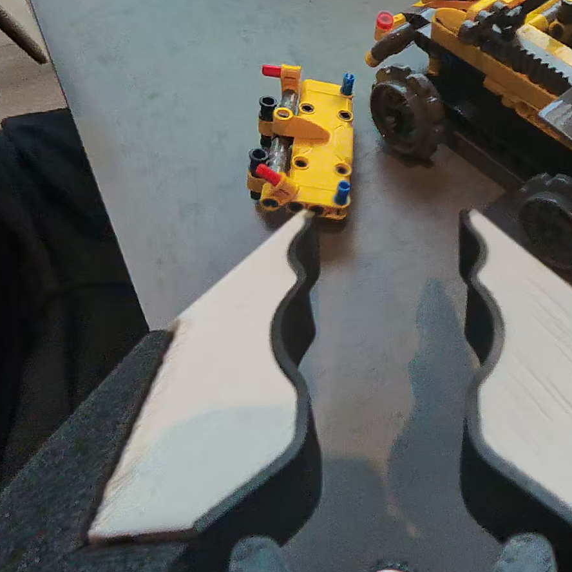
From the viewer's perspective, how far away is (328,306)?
195mm

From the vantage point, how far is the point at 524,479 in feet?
0.208

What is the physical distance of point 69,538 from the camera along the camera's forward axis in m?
0.069

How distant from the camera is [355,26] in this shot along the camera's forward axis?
0.898 feet

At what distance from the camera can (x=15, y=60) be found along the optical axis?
4.792 ft

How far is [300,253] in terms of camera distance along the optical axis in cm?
12.0

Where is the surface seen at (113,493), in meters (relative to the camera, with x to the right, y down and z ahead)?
(-0.020, 0.026, 0.072)

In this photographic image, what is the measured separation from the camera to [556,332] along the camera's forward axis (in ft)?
0.277

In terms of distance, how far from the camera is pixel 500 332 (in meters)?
0.087

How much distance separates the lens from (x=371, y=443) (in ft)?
0.549
